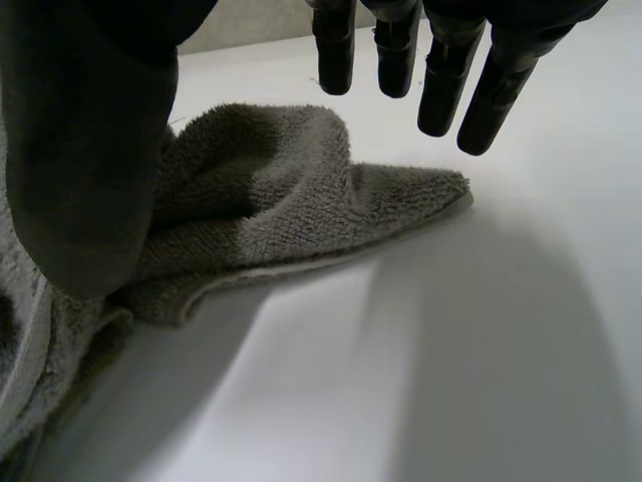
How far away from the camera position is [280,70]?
54.7 cm

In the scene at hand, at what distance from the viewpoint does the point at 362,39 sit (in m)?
0.607

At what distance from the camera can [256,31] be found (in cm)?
74.2

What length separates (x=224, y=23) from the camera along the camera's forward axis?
0.752 metres

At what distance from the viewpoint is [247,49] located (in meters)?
0.727

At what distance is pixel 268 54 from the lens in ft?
2.148

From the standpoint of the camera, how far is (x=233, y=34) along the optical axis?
76.1 centimetres
